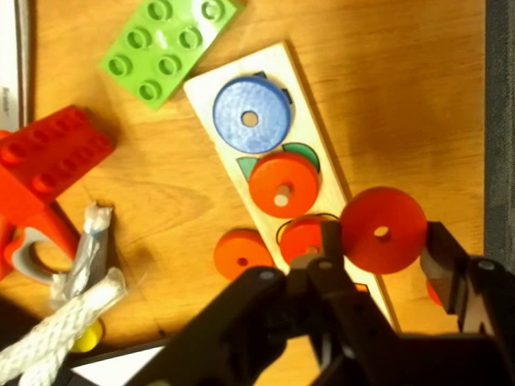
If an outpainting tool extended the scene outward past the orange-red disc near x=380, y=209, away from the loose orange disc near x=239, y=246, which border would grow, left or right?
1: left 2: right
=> 2
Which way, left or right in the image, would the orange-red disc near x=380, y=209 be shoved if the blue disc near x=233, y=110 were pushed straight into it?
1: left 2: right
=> 2
